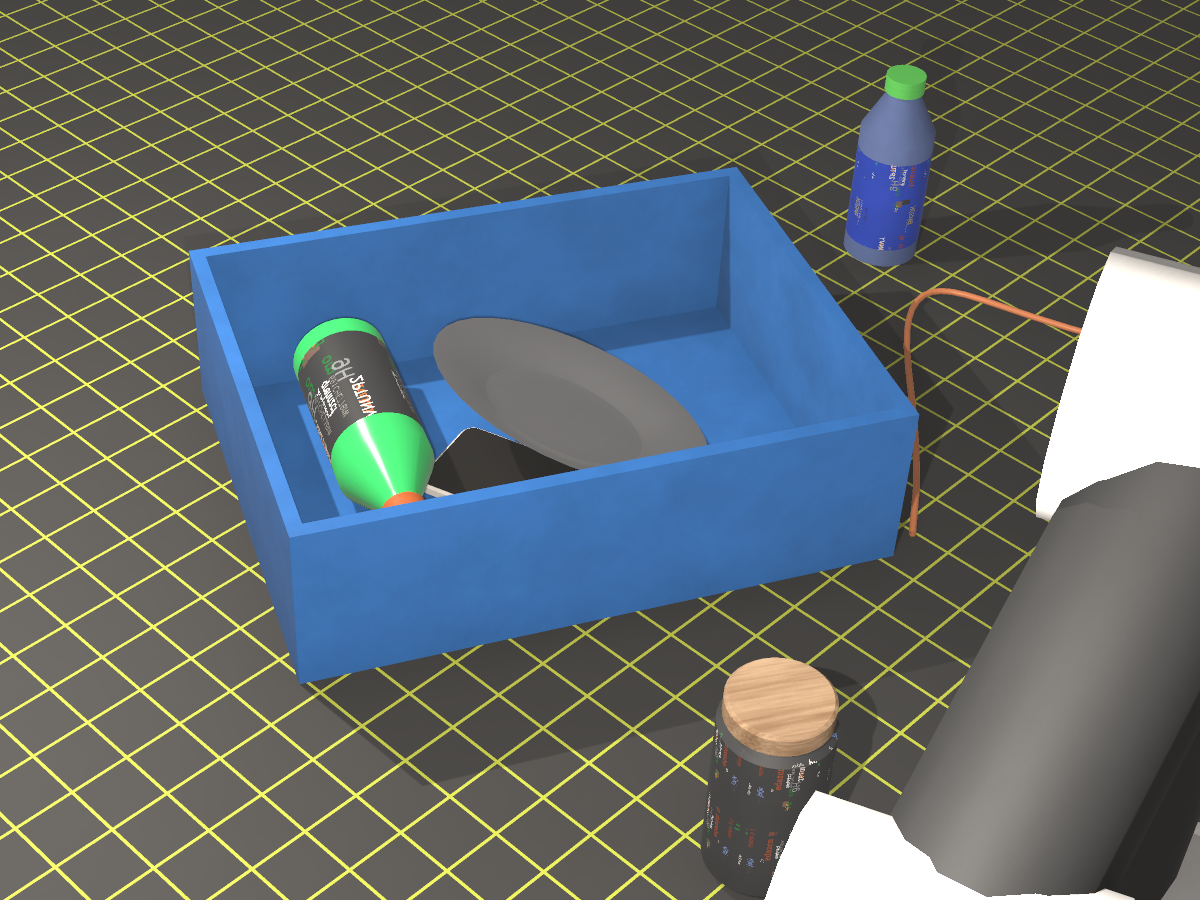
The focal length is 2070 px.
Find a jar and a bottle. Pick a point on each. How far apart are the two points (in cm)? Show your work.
Jar: pixel (765, 767), depth: about 107.3 cm
Bottle: pixel (363, 414), depth: about 135.0 cm
Gap in the image plane: about 30.5 cm
Depth gap = 135.0 - 107.3 = 27.7 cm
Distance = sqrt(gap in the image plane^2 + depth gap^2) = sqrt(30.5^2 + 27.7^2) = 41.2 cm
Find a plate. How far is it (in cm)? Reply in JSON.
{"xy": [561, 394], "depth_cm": 144.3}
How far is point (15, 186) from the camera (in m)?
1.660
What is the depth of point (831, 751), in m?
1.084
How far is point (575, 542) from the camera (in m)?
1.259
